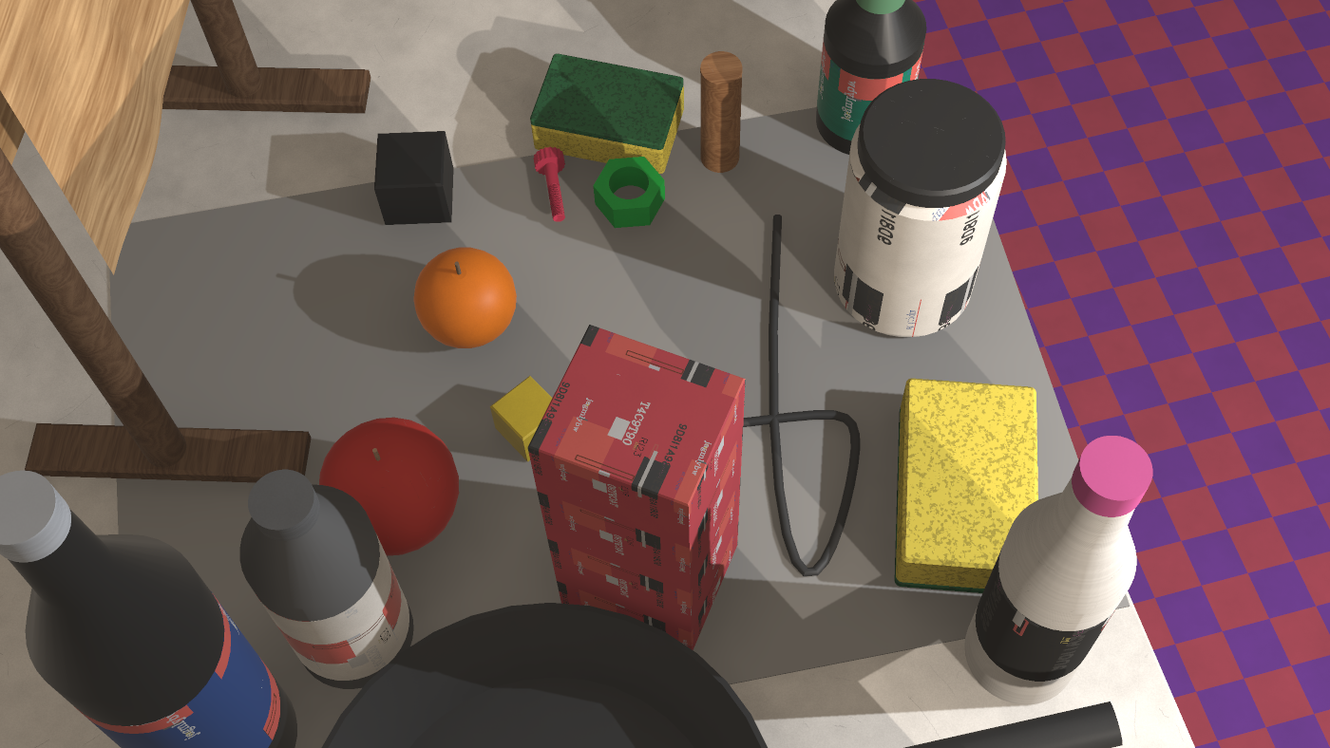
Q1. For this photo, is the cylinder at <720, 111> or the point at <1123, 594> closer to the camera? Return JSON.
A1. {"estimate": "point at <1123, 594>"}

Q2. What is the distance between the camera and the cube at <414, 177>? (Unit: metres) Return JSON.
A2. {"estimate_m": 0.981}

Q3. Need the closer of the bottle at <324, 579> and the point at <758, 471> to the camera. Return JSON.
A3. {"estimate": "bottle at <324, 579>"}

Q4. In this image, which is closer: the point at <390, 682> or the point at <1282, 200>? Return JSON.
A4. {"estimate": "point at <390, 682>"}

Q5. Does the point at <669, 525> appear deeper in the image than the point at <908, 92>? Return JSON.
A5. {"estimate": false}

Q6. Estimate the real-world distance between the cube at <414, 177> and the bottle at <324, 579>. (Unit: metres) Return JSON.
A6. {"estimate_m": 0.311}

Q7. How much distance lies between the cylinder at <720, 111> and the point at <1123, 594>, point to point? (Unit: metres) Return JSON.
A7. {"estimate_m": 0.391}

Q8. If I'm looking through this camera, how far away is the point at <1035, 456>? (Unit: metres) Return JSON.
A8. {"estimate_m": 0.888}

